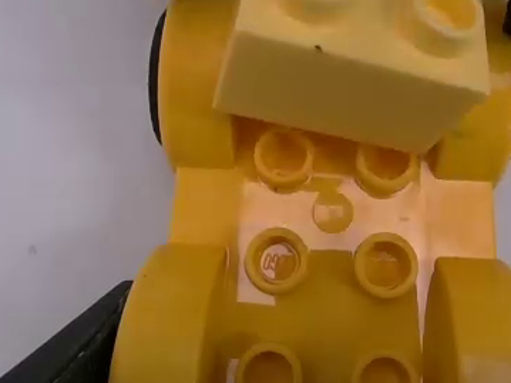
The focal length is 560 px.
Up or down, and how much, to bring the fingers in line with the yellow chassis at <332, 211> in the wrist camera picture? Tell me briefly.

Jog 2.0 centimeters up.

Give the depth of the yellow chassis at <332, 211> relative to the camera. Tell me briefly.

Approximately 8.7 centimeters.

For the yellow chassis at <332, 211>, what's the left/right correction for the gripper? Tell me briefly.

From here, 0.2 centimeters right.

